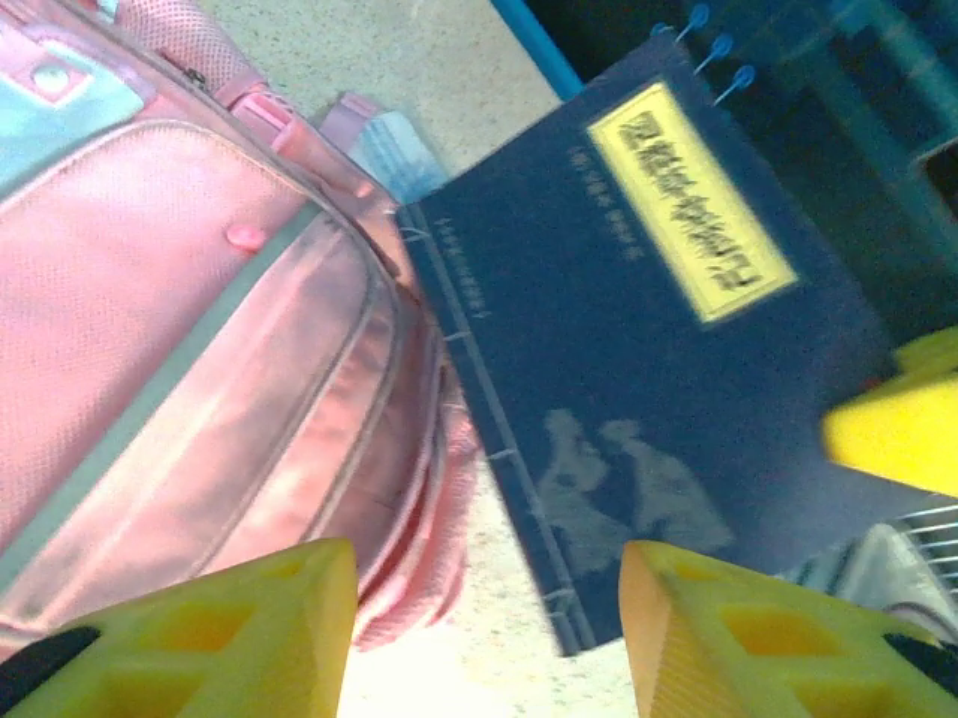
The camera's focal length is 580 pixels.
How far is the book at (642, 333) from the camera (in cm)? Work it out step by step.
Physical size ≈ 12.9 cm
Endpoints: (469, 403), (836, 256)
Size in the image = √((836 - 469)² + (403 - 256)²) = 395 px
Distance from the camera = focal length · physical size / size in the image = 580 · 12.9 / 395 = 18.9 cm
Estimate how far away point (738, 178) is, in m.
0.197
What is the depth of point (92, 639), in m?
0.062
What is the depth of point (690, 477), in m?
0.180
